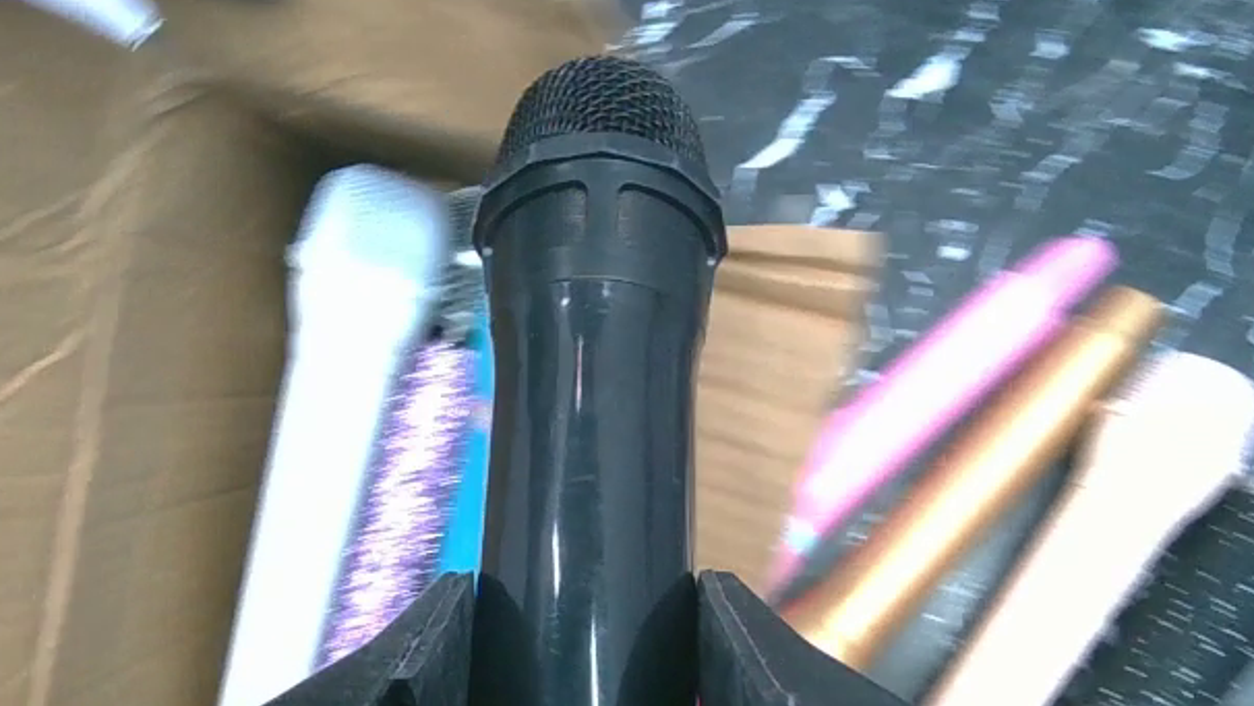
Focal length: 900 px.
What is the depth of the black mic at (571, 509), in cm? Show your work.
Actual size ~ 3.2 cm
Edges: (487, 508), (690, 512)
Apparent size = sqrt((690 - 487)**2 + (512 - 508)**2) = 203 px
Distance from the camera = focal length * actual size / apparent size = 900 * 3.2 / 203 = 14.2 cm
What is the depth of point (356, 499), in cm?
31.2
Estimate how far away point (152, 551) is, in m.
0.30
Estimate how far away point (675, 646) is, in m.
0.14
